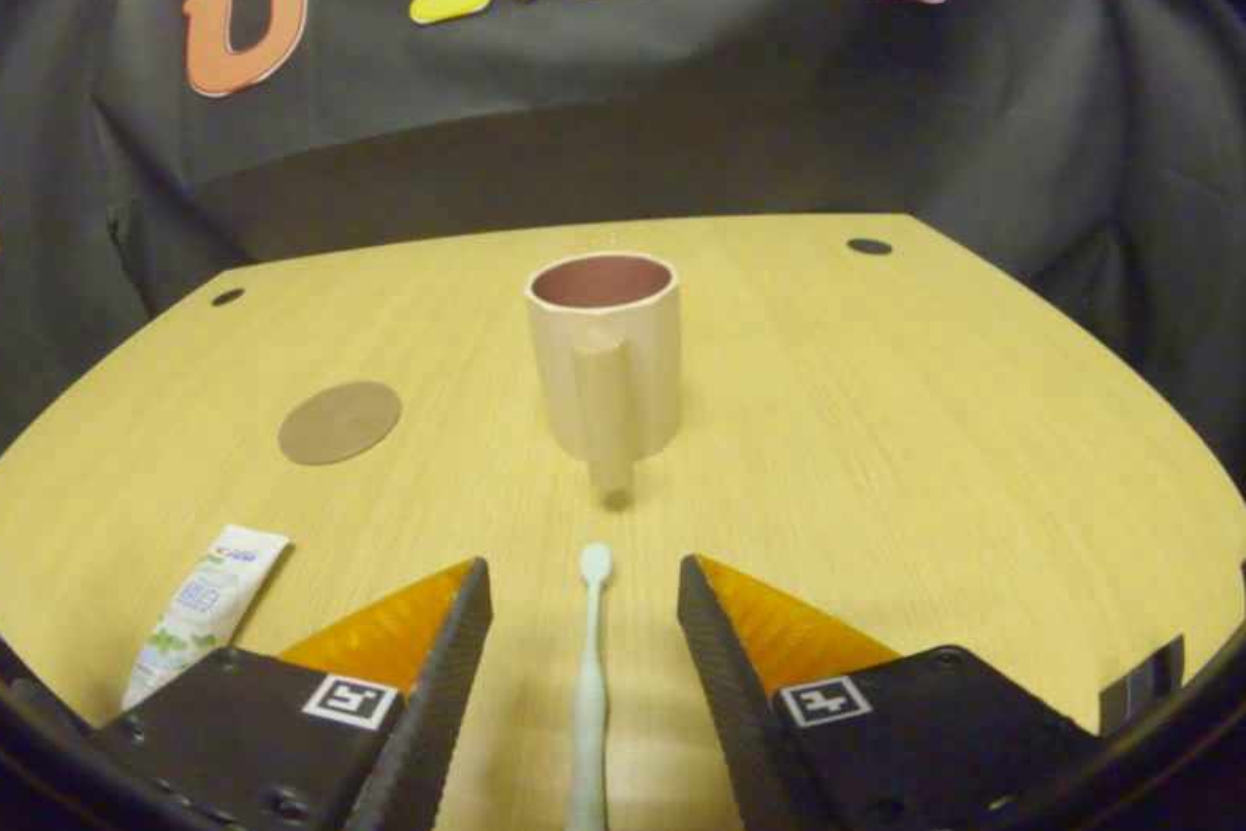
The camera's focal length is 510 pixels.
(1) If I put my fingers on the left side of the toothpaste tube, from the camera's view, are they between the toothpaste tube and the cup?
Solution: no
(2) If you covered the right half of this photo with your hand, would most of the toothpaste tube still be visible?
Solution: yes
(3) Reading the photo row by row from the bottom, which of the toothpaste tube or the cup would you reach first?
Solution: the toothpaste tube
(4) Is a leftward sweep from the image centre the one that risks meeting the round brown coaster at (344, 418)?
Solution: yes
